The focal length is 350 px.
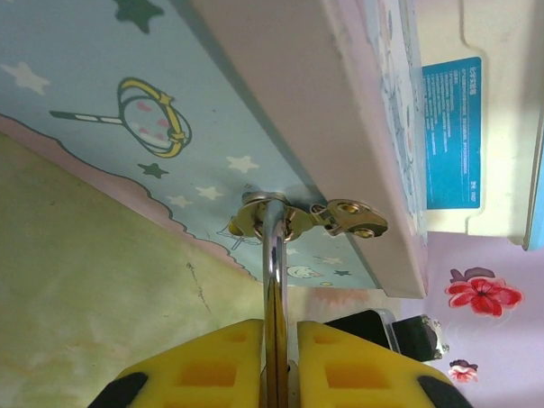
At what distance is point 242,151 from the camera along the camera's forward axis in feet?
0.216

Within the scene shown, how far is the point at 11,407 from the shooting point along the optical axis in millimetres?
74

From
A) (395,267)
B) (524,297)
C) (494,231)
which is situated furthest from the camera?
(524,297)

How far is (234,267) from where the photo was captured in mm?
149

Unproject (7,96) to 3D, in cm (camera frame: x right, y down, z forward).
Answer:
(-4.6, -1.9, 6.2)

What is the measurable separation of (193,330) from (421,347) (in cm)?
13.0

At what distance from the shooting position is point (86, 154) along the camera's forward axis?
3.04 inches

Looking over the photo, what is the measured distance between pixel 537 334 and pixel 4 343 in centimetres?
73.2

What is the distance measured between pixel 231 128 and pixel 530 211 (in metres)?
0.420

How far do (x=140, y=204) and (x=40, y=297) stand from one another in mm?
33

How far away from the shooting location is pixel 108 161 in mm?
79

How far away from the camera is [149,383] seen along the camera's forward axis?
62 millimetres

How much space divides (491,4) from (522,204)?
209 mm

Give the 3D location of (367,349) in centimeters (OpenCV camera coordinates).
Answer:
(2.0, 3.1, 7.3)

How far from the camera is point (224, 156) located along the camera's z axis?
69 millimetres

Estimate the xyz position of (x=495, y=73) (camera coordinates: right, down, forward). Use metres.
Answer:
(0.195, -0.114, 0.303)

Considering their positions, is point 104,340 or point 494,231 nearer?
point 104,340

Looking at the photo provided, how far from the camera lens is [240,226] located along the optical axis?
0.090 metres

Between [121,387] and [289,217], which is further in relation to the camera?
[289,217]

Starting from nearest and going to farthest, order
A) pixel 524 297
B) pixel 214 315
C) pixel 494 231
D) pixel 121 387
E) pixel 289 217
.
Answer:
pixel 121 387
pixel 289 217
pixel 214 315
pixel 494 231
pixel 524 297

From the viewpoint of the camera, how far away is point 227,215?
0.095 m

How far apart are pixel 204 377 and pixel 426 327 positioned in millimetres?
163

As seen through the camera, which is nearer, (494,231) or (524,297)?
(494,231)
